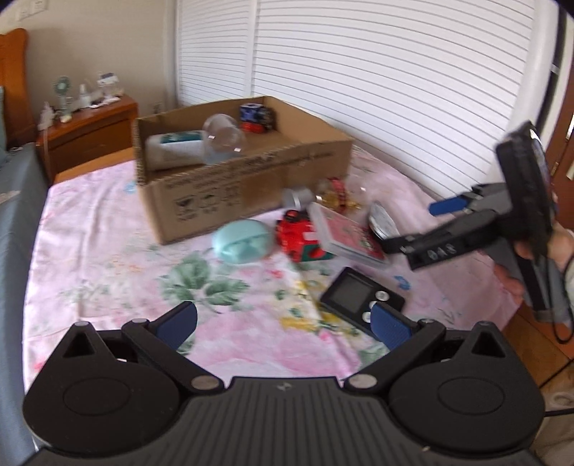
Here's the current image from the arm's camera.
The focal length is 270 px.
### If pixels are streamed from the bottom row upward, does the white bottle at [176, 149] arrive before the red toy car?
no

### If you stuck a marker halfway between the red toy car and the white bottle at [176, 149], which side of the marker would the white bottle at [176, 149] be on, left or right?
left

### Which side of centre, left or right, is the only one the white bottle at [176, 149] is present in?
left

